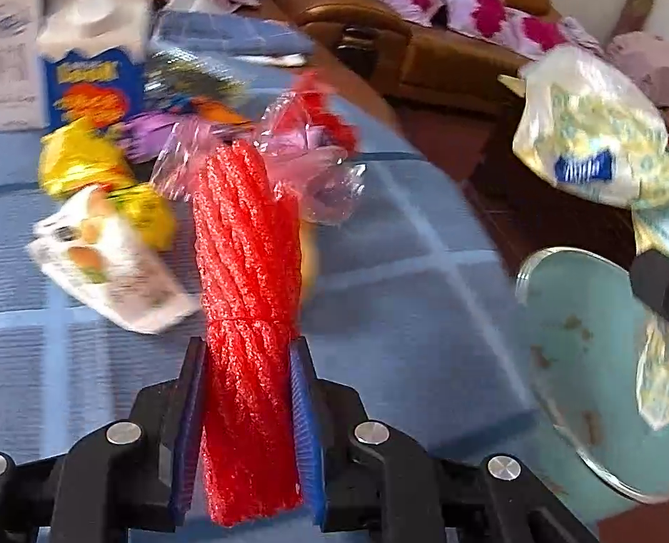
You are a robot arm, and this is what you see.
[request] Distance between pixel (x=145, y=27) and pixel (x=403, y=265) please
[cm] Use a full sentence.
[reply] Going straight from pixel (x=145, y=27) to pixel (x=403, y=265) covers 22.4 centimetres.
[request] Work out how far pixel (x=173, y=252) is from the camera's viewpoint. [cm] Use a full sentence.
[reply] The estimated depth of pixel (x=173, y=252) from the camera is 21.7 centimetres.
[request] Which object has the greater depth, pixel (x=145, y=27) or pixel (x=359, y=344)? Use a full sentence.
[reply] Out of pixel (x=145, y=27) and pixel (x=359, y=344), the one further from the camera is pixel (x=145, y=27).
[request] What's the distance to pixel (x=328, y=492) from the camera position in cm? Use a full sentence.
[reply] In camera coordinates, pixel (x=328, y=492) has a depth of 7.0 centimetres.
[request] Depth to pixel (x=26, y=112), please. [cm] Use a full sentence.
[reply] From the viewpoint of this photo, pixel (x=26, y=112) is 24.6 centimetres away.
